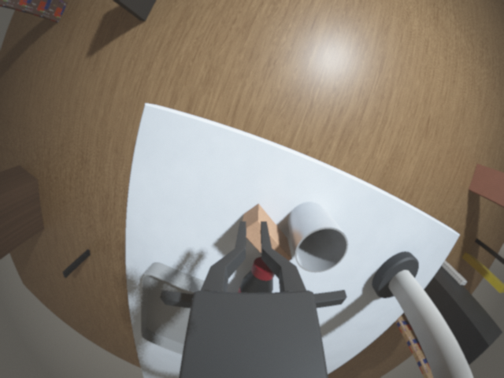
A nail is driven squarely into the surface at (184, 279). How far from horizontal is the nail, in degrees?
0
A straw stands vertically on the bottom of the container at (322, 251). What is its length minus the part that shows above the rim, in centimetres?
6
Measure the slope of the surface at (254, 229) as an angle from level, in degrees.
1
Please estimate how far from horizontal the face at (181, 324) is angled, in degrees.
0
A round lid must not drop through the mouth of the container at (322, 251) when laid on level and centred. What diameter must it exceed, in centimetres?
5
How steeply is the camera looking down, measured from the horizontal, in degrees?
72
